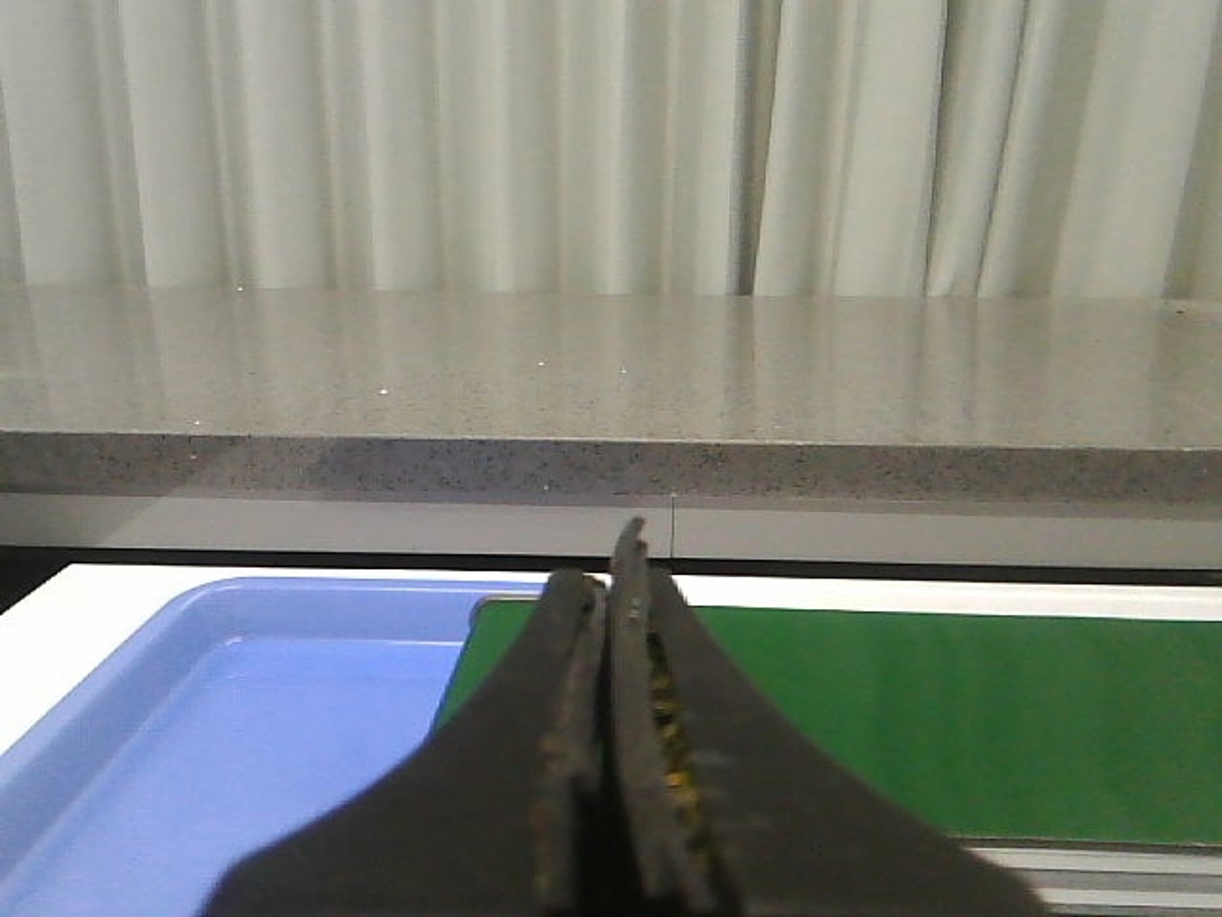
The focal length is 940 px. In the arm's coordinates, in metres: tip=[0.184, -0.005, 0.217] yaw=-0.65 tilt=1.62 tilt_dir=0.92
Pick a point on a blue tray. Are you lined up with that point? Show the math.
Blue tray: at (210, 726)
Where the gripper would land, going straight down: below the image
Error right in the image: about -0.182 m
Error up in the image: about 0.281 m
Image right, in the arm's axes = (cos(yaw), sin(yaw)) = (cos(-0.65), sin(-0.65)) = (0.796, -0.605)
Image up, in the arm's axes = (-sin(yaw), cos(yaw)) = (0.605, 0.796)
Move = error right * image right + error up * image up = -0.182 * (0.796, -0.605) + 0.281 * (0.605, 0.796) = (0.025, 0.334) m
Goal = tip + move = (0.184, -0.005) + (0.025, 0.334) = (0.209, 0.329) m
Distance to move = sqrt(0.025^2 + 0.334^2) = 0.335 m
Lined up (within 0.02 m)? 0.335 >= 0.02, so no
